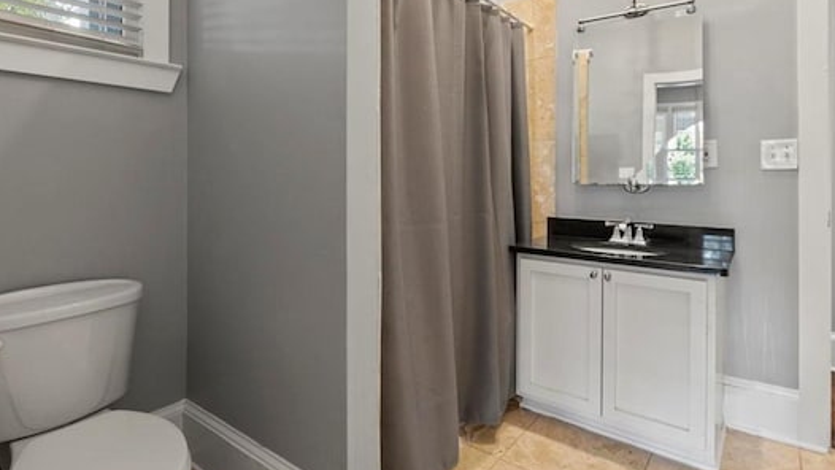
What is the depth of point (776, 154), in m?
2.068
